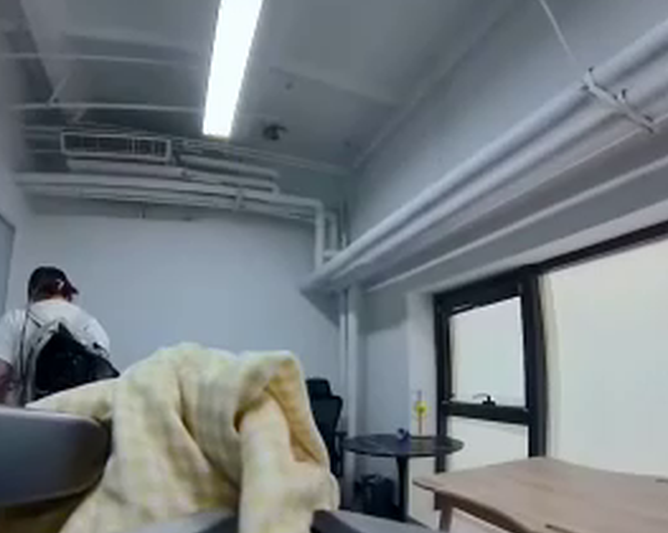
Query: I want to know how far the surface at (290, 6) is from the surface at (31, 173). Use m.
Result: 2.73 metres.
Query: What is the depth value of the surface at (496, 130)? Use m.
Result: 2.30 metres.
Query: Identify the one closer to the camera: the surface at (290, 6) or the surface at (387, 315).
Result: The surface at (290, 6).
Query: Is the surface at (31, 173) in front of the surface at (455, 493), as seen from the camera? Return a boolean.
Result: False
